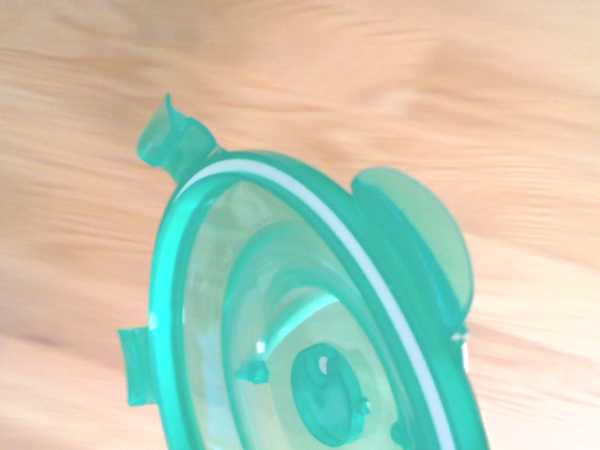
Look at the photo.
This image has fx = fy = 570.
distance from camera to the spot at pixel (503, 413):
35.4 centimeters
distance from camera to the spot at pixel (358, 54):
34.3 centimeters
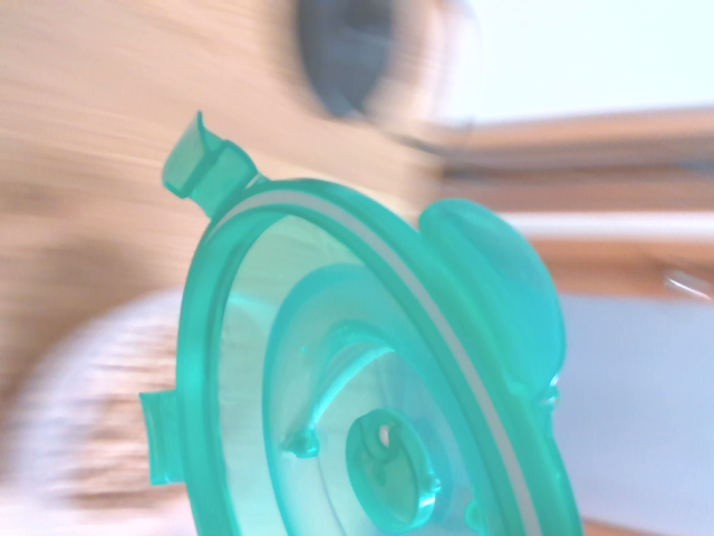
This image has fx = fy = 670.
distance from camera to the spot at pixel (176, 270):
44.2 centimeters
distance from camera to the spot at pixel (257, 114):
49.2 centimeters
